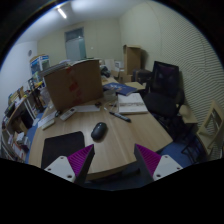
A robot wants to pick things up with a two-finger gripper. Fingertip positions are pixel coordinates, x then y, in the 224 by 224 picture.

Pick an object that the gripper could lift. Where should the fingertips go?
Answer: [[92, 129], [107, 134]]

